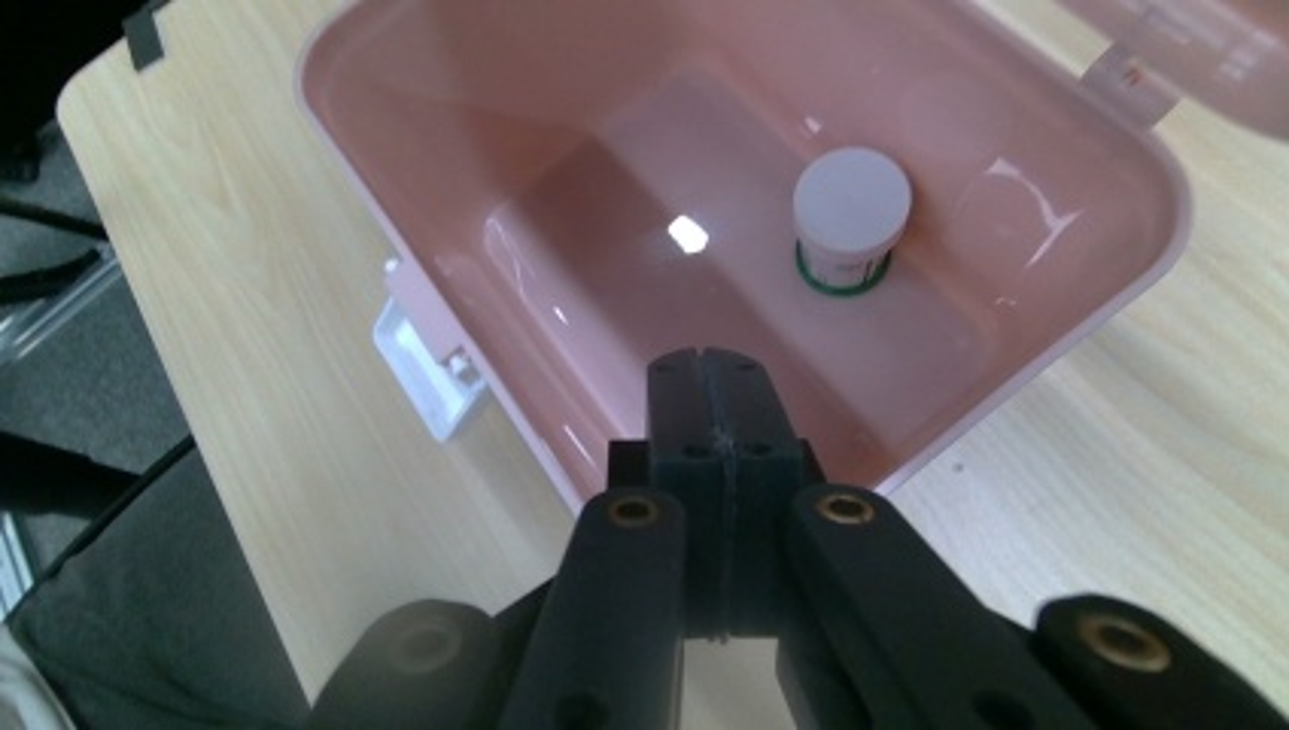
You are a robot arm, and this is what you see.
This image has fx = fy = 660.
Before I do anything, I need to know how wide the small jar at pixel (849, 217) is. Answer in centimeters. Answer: 3.8 cm
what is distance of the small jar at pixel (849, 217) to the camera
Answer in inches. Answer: 9.1 in
